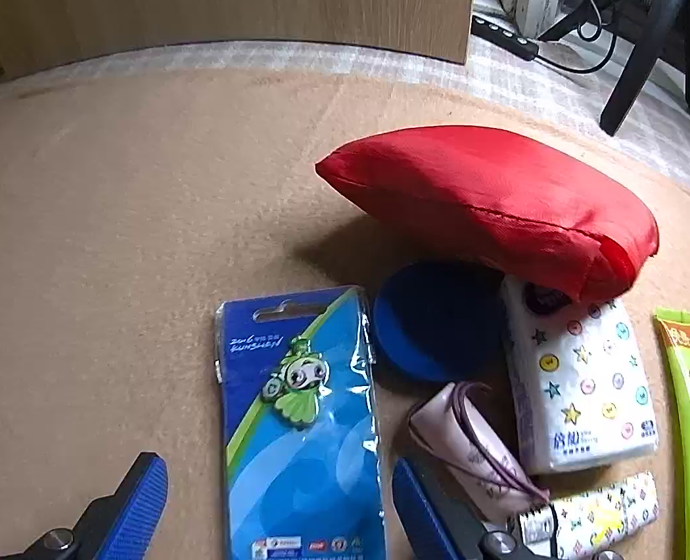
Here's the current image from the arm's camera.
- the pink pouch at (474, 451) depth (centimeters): 12
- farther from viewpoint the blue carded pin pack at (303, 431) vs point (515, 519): blue carded pin pack at (303, 431)
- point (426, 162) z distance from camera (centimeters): 14
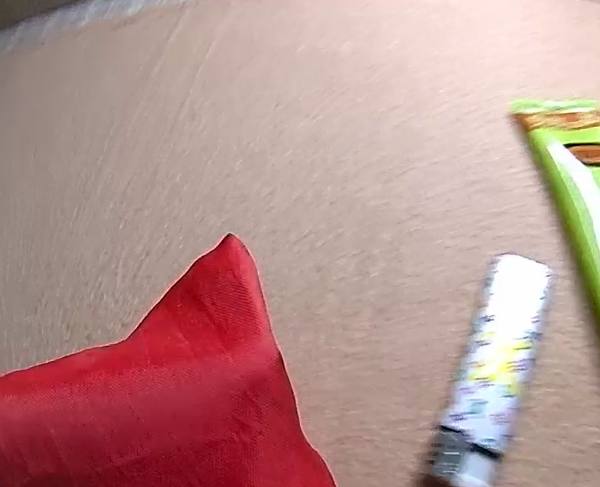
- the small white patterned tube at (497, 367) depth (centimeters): 15
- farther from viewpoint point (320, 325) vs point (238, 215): point (238, 215)
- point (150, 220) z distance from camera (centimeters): 23
